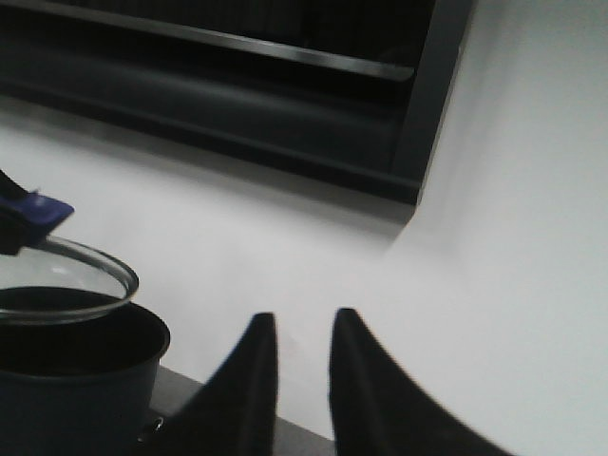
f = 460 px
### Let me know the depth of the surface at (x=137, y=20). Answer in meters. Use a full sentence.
The surface at (x=137, y=20) appears at a camera distance of 0.588 m.

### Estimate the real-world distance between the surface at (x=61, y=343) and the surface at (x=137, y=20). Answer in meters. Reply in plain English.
Straight-line distance, the surface at (x=61, y=343) to the surface at (x=137, y=20): 0.394 m.

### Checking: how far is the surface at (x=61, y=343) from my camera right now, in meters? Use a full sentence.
From where the picture was taken, the surface at (x=61, y=343) is about 0.452 m away.

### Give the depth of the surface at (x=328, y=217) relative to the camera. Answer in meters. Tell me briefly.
The surface at (x=328, y=217) is at a depth of 0.600 m.

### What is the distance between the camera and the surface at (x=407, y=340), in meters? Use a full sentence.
From the lens, the surface at (x=407, y=340) is about 0.579 m away.

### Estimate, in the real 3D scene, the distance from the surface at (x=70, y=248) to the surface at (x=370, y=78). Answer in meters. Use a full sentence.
The 3D distance between the surface at (x=70, y=248) and the surface at (x=370, y=78) comes to 0.350 m.

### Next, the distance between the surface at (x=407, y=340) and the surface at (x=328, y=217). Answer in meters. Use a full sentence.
The segment joining the surface at (x=407, y=340) and the surface at (x=328, y=217) has a length of 0.183 m.

